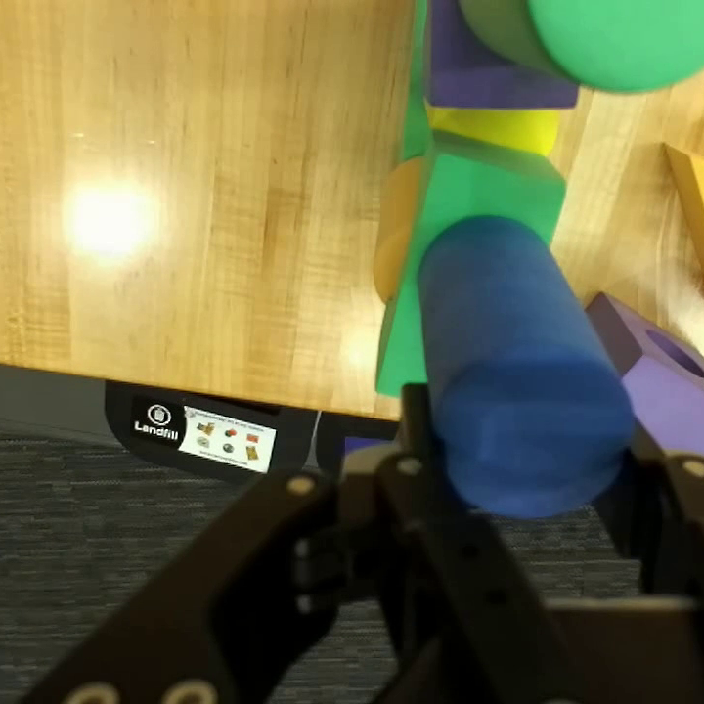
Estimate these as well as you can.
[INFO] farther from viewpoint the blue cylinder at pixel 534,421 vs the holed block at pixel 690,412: The holed block.
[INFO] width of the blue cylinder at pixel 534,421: 3.6 cm.
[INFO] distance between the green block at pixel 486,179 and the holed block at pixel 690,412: 21.3 cm.
